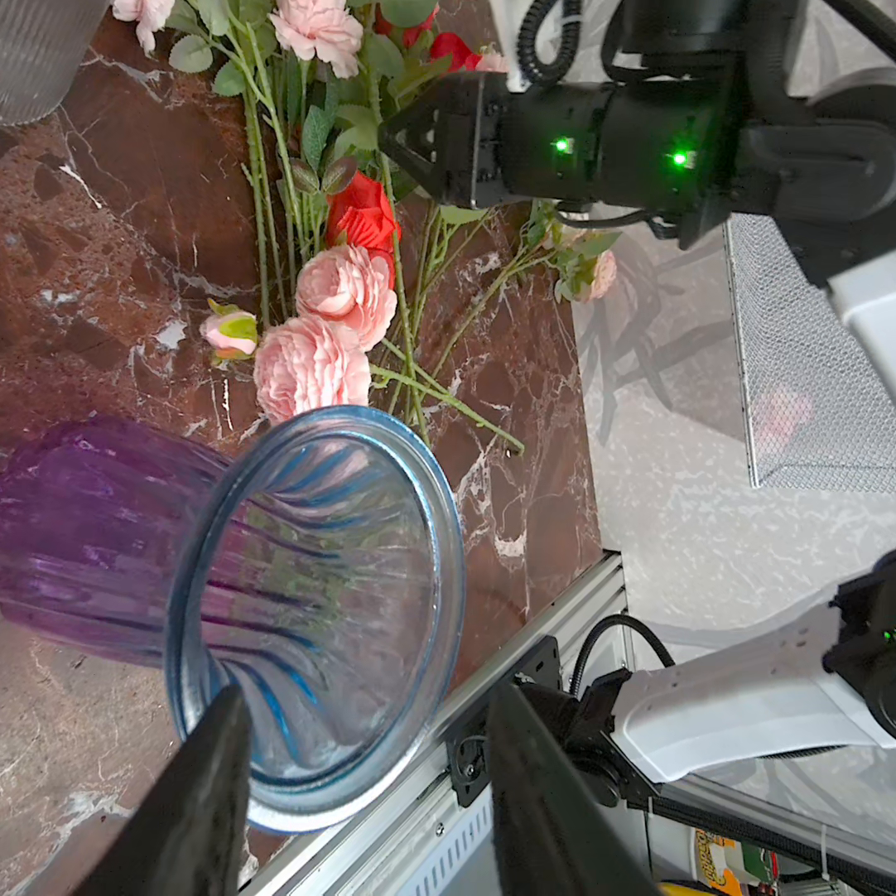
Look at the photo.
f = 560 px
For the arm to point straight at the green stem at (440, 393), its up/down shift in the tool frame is 14.8 cm down.
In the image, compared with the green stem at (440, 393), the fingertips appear lower.
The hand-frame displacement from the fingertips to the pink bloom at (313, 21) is 3.0 cm to the left, 12.9 cm up and 36.1 cm forward.
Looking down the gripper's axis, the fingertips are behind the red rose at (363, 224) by 34.0 cm.
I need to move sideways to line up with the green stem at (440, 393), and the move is 7.5 cm to the right.
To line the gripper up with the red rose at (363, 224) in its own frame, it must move 1.3 cm up.
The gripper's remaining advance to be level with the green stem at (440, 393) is 41.6 cm.
